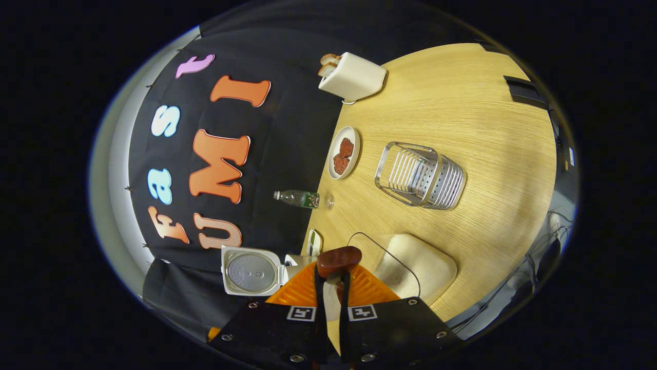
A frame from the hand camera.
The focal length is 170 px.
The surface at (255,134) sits 67.4 centimetres from the camera.
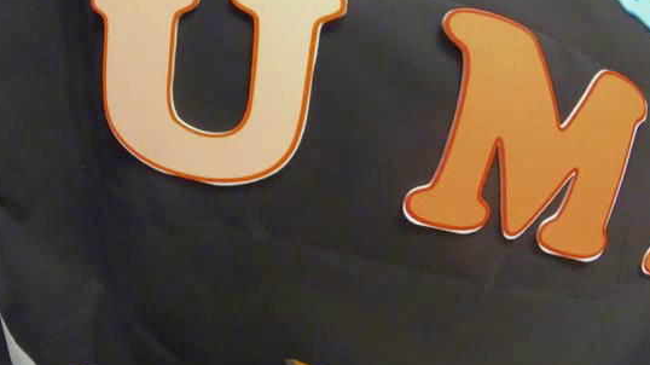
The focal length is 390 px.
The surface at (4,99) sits 45.1 centimetres from the camera.
